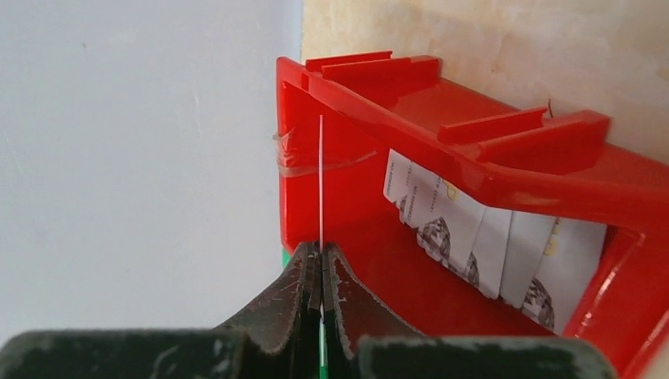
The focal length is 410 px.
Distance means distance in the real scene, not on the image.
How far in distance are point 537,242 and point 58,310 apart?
42.9 cm

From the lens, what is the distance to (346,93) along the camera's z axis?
154mm

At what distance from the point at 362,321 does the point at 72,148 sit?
33.0cm

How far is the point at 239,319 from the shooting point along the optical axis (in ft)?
0.260

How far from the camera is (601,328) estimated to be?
12.5cm

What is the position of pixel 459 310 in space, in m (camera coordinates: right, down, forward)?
(0.064, 0.061, 0.207)

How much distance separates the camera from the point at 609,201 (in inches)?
3.92

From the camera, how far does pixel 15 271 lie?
13.85 inches

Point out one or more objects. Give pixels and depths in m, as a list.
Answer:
- thin white credit card (321, 180): 0.242 m

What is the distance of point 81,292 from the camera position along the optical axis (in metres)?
0.397

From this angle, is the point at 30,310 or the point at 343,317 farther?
the point at 30,310

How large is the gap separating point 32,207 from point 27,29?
0.142 meters

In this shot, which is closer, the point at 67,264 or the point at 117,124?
the point at 117,124

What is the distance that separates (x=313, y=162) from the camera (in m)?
0.235

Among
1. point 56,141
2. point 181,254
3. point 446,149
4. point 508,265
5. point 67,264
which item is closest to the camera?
point 446,149

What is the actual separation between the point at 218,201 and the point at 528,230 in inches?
12.44

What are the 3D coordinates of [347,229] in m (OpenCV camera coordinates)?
(0.009, 0.026, 0.263)

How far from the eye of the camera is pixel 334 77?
6.96 inches
